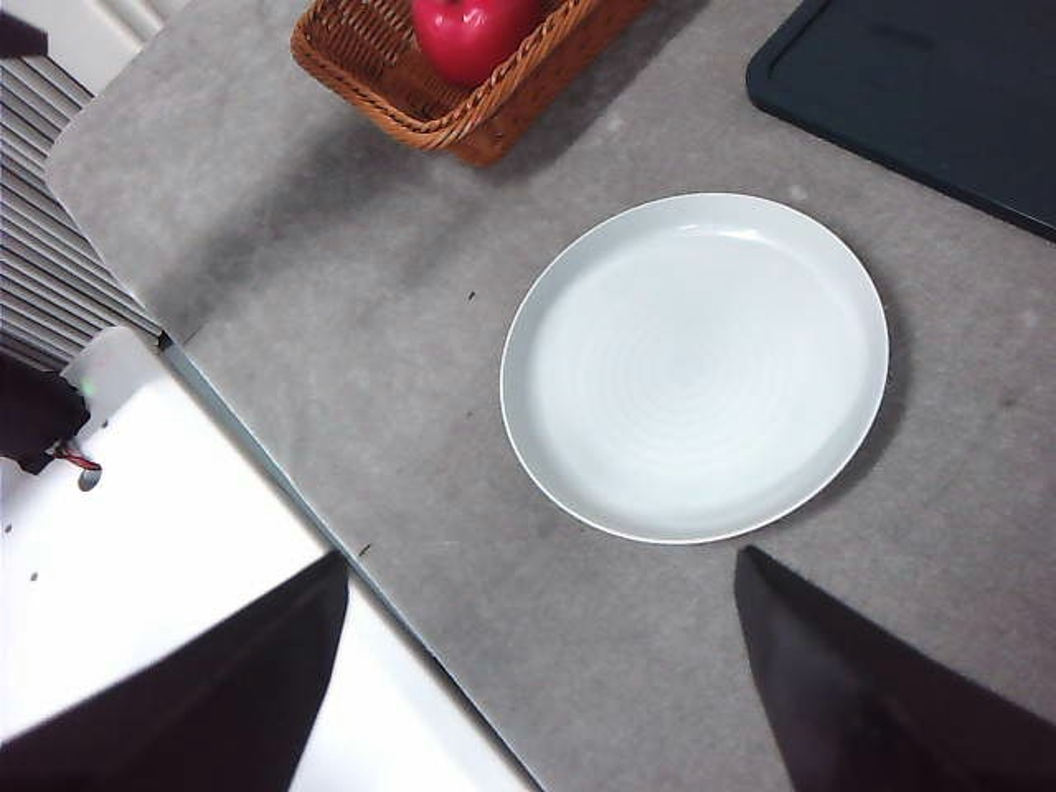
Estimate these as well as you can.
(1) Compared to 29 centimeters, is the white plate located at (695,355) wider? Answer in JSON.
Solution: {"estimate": false}
